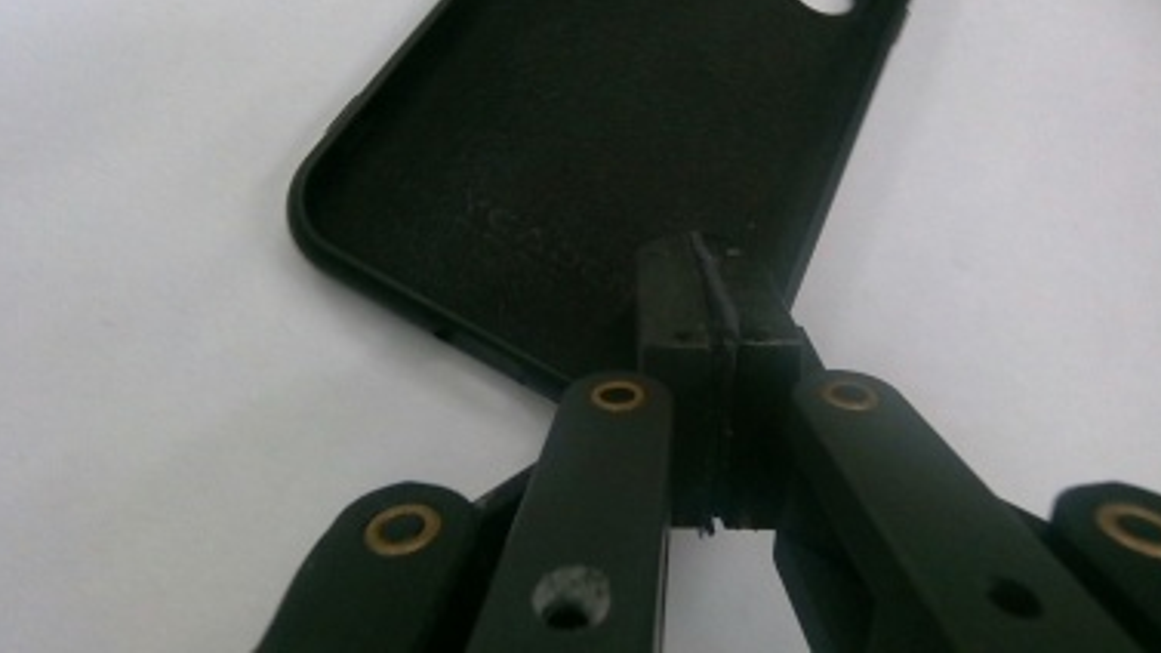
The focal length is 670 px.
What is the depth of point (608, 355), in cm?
9.8
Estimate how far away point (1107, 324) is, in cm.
14.1
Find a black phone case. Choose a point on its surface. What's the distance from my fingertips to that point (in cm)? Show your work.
Where the fingertips would meet: pixel (682, 295), depth ≈ 11.2 cm
Black phone case: pixel (614, 106), depth ≈ 12.8 cm
Ahead = object depth - fingertip depth = 12.8 - 11.2 = 1.6 cm
Right of the fingertips ≈ -1.1 cm
Down from the fingertips ≈ -3.6 cm
Distance = √(ahead² + right² + down²) = √(1.6² + (-1.1)² + (-3.6)²) = 4.1 cm
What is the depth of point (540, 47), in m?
0.129
